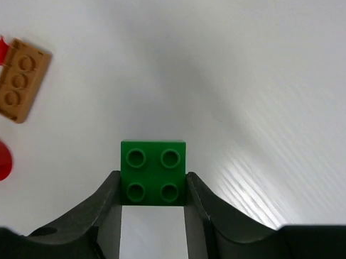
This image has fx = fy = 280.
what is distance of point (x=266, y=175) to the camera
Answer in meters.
Approx. 0.223 meters.

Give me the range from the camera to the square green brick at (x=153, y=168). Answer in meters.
Approx. 0.136 meters.

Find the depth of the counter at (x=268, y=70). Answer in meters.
Approx. 0.219 meters.

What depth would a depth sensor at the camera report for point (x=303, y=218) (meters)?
Approx. 0.222 meters.

